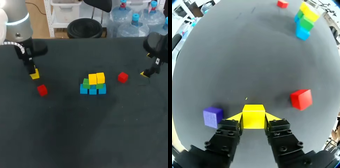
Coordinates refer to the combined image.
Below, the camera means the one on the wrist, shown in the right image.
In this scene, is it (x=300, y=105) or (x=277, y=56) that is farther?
(x=277, y=56)

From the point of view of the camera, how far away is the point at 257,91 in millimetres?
135

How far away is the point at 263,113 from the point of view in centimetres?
9.2

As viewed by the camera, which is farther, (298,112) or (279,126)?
(298,112)

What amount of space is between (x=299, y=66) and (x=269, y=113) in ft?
0.40

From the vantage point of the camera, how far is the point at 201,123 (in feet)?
0.40

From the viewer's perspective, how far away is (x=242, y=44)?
0.14 meters

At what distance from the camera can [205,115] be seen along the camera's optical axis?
98mm

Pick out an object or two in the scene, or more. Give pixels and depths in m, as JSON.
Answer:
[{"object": "red cube", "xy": [300, 98], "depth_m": 0.108}]

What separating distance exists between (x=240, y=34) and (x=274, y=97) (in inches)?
6.11

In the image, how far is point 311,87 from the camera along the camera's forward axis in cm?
14.1

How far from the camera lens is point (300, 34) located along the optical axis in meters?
0.13

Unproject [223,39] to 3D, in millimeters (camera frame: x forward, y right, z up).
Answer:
(137, -75, 106)

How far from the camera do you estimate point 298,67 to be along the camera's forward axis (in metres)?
0.14

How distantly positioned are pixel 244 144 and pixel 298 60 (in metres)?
0.23

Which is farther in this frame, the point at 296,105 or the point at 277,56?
the point at 277,56

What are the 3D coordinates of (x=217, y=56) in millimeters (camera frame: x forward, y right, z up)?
(134, -82, 59)

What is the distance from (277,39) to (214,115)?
0.20 meters
